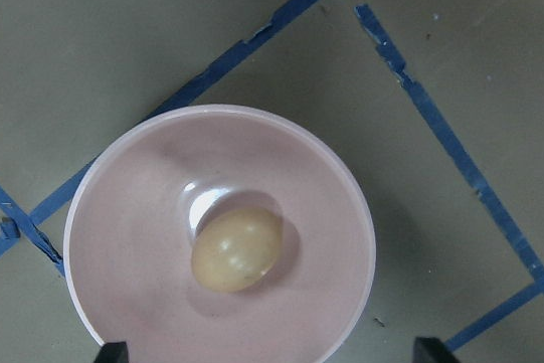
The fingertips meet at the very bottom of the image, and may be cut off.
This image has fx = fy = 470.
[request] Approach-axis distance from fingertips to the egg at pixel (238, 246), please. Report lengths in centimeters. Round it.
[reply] 9cm
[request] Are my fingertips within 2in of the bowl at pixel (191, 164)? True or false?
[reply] False
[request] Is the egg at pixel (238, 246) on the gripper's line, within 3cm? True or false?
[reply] True
